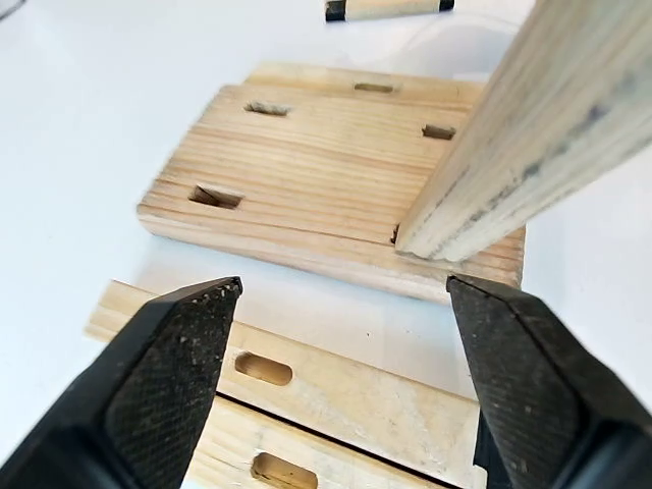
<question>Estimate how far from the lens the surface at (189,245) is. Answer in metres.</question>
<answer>0.22</answer>
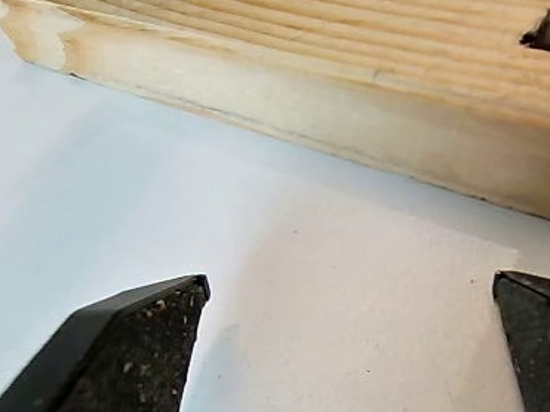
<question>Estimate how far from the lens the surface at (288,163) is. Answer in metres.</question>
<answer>0.14</answer>
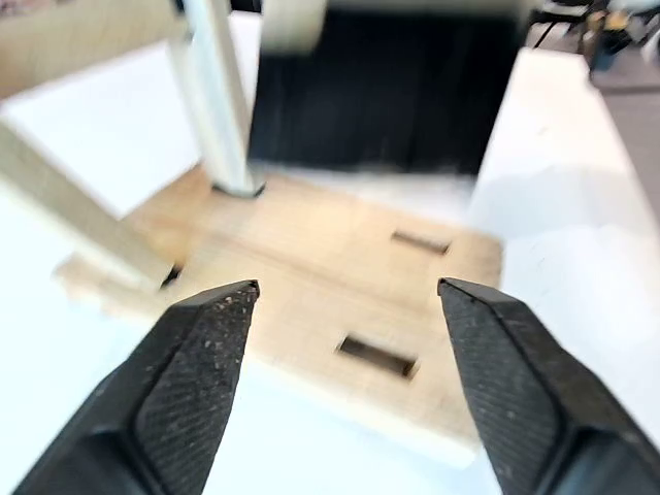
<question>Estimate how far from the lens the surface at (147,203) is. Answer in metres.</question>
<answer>0.22</answer>
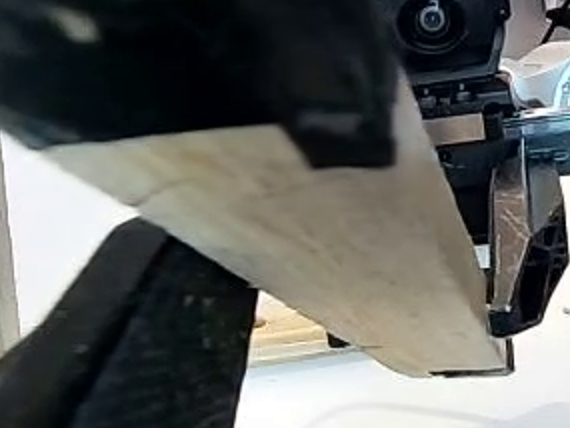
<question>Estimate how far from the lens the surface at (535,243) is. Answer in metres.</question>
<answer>0.15</answer>
